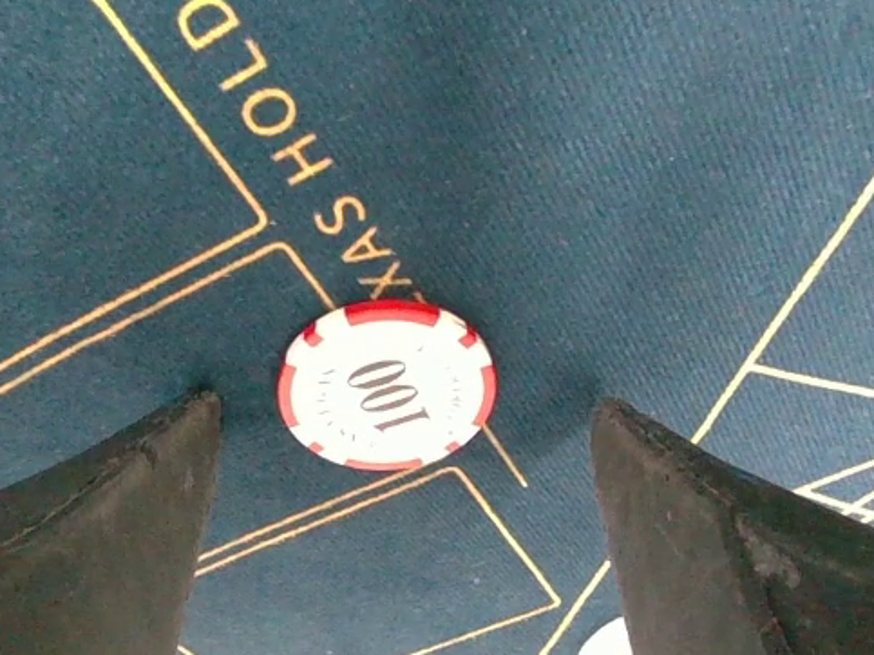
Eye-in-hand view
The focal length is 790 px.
Tell the distance of the fingers tips to the red-and-white chip at (x=386, y=384). Measure in centimetres. Leave out the unit.
0.9
